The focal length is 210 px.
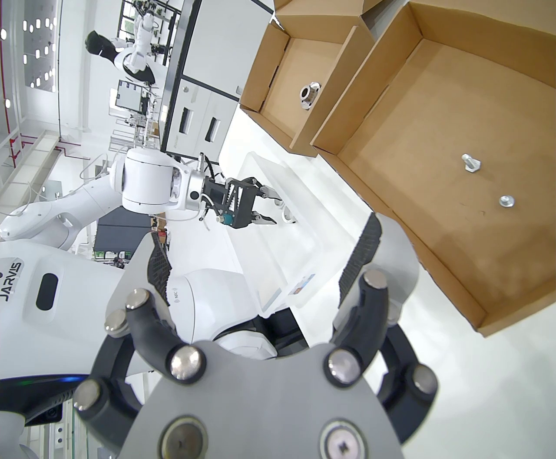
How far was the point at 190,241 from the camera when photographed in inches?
124.44

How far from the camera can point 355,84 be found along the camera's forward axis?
29.0 centimetres

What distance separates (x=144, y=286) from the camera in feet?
0.280

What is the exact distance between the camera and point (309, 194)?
0.421 meters

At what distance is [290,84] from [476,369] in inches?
24.52

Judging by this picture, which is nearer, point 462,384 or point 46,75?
point 462,384

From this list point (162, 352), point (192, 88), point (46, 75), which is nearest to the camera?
point (162, 352)

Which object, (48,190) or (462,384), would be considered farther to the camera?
(48,190)

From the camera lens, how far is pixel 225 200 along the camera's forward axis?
313mm

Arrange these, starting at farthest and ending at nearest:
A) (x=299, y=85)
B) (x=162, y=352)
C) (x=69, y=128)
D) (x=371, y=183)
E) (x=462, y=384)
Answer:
1. (x=69, y=128)
2. (x=299, y=85)
3. (x=371, y=183)
4. (x=462, y=384)
5. (x=162, y=352)

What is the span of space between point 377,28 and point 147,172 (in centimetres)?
45.5

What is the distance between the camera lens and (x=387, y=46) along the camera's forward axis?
10.34 inches

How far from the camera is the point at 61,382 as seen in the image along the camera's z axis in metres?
0.311

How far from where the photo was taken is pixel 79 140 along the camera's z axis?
17.472 feet

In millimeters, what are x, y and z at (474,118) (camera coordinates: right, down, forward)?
(244, -123, 220)

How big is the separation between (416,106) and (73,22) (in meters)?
6.889

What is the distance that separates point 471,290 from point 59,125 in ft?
25.361

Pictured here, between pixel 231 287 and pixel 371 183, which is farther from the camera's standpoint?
pixel 231 287

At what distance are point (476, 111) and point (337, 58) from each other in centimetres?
20.9

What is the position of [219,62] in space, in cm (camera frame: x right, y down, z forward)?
(-20.0, -66.6, 83.9)

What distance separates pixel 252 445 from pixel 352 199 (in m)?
0.356

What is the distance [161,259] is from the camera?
103 mm

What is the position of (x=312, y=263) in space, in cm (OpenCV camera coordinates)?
(6.3, 5.8, 29.5)
